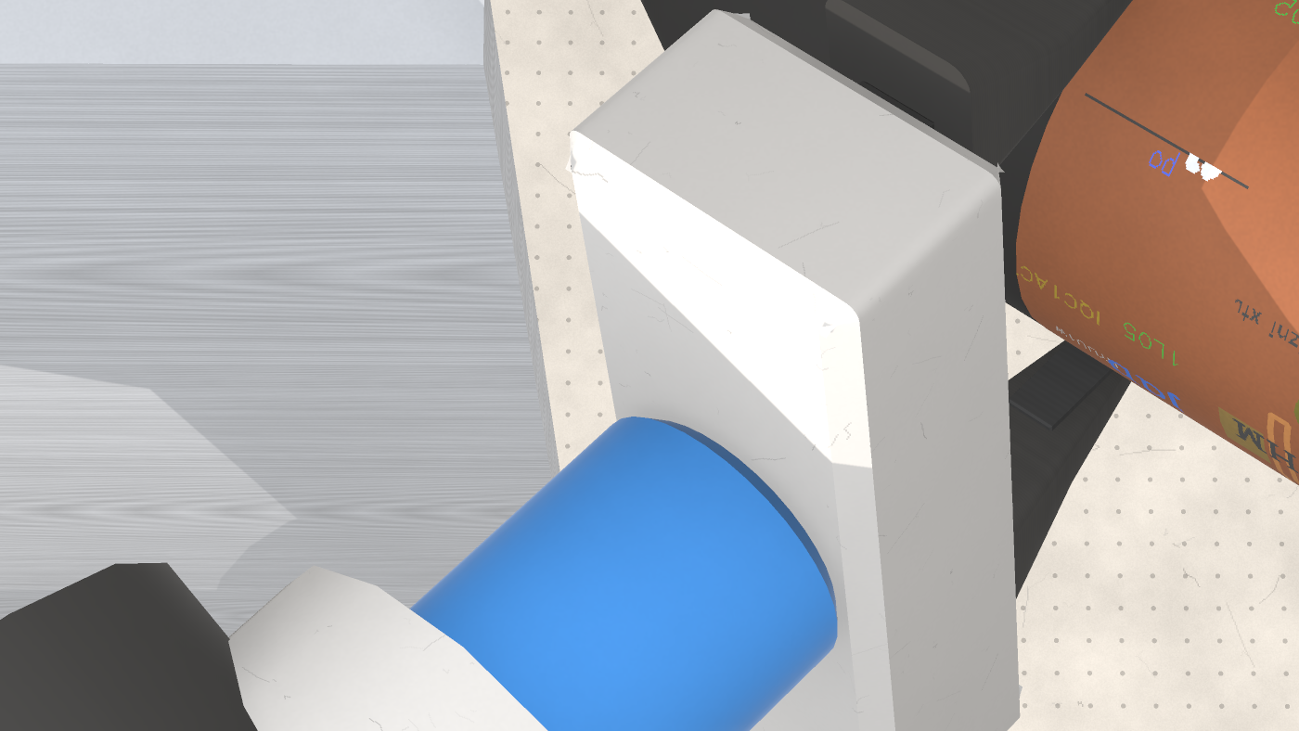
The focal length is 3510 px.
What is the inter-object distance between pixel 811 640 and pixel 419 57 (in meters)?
0.173

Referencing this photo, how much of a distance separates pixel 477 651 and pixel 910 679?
0.083m

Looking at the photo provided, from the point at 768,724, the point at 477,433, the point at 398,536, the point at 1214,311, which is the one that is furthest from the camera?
the point at 398,536

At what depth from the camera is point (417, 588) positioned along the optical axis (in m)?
1.347

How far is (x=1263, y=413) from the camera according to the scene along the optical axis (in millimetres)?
551

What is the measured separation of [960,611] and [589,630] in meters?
0.076

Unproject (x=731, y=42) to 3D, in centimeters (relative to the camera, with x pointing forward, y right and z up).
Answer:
(51.4, 1.2, 4.7)

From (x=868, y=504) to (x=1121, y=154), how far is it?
76 mm

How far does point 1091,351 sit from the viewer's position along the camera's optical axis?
582mm

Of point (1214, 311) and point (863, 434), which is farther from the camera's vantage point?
point (1214, 311)

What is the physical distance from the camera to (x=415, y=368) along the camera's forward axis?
3.064 ft

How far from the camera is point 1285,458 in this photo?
1.825 feet

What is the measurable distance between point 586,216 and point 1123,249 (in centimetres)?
9.4

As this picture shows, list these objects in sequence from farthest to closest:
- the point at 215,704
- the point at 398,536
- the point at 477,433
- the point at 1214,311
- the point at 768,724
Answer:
the point at 398,536 → the point at 477,433 → the point at 768,724 → the point at 1214,311 → the point at 215,704

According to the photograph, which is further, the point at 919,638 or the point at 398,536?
the point at 398,536

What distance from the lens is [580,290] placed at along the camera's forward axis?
1.806 meters

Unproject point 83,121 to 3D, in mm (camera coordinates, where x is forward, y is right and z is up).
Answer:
(695, -112, 48)

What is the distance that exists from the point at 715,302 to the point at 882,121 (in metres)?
0.035

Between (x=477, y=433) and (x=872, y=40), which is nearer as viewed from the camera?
(x=872, y=40)

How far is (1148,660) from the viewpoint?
5.800 feet

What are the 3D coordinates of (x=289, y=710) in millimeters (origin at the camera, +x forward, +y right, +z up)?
(488, -50, -48)

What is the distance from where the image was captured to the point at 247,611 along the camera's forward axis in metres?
1.415

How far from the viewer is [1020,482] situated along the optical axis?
1.980 ft
